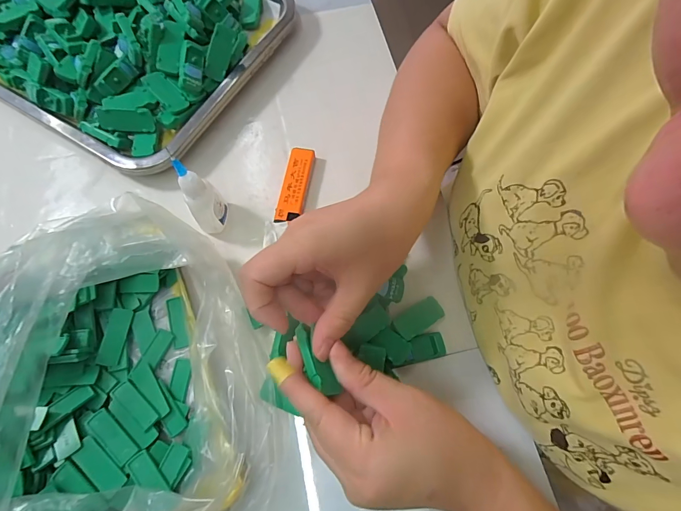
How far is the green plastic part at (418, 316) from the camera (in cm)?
29.6
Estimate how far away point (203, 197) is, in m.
0.28
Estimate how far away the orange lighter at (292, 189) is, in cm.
33.6
